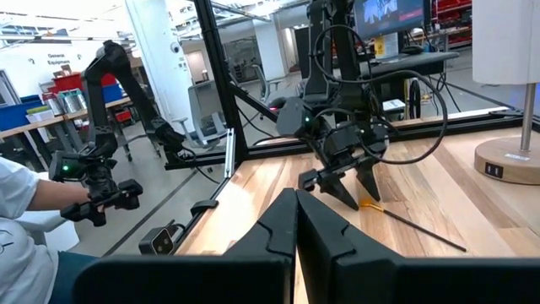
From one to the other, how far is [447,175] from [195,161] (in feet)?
2.306

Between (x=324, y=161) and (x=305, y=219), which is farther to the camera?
(x=324, y=161)

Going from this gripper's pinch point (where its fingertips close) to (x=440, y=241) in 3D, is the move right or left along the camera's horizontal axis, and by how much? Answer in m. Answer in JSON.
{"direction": "right", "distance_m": 0.226}

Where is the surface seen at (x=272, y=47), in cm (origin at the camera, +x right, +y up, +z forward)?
(5.1, 187.5, 484.4)

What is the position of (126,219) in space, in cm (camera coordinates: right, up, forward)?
(-132.8, -60.2, 251.6)

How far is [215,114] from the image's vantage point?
3428 millimetres

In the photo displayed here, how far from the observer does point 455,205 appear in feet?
1.445

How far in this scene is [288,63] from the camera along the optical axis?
4.904 metres

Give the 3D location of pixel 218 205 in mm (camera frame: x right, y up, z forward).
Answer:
(-116, -117, 620)

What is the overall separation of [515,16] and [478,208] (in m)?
0.280

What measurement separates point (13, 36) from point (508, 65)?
541.2 centimetres

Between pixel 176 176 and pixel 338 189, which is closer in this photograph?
pixel 338 189

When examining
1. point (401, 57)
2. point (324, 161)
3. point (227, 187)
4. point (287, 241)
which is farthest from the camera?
point (401, 57)

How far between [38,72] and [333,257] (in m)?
5.258

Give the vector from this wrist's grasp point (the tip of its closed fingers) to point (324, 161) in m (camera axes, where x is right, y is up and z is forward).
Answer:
(0.096, 0.003, 0.430)

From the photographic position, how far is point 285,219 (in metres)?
0.077

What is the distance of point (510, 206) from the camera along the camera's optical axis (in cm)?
41.0

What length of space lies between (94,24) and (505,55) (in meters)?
5.491

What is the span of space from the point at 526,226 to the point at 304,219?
44.7 cm

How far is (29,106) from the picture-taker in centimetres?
247.9

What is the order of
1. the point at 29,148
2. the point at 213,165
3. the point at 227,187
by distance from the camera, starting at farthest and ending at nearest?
the point at 29,148
the point at 213,165
the point at 227,187

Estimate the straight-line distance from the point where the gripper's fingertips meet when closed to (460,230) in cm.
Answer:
39.4

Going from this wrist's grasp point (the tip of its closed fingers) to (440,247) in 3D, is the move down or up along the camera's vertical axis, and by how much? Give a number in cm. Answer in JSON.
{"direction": "down", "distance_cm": 10.8}

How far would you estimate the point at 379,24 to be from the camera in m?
1.202

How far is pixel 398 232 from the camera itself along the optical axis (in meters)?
0.412

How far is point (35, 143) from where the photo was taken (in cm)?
280.5

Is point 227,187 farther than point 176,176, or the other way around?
point 176,176
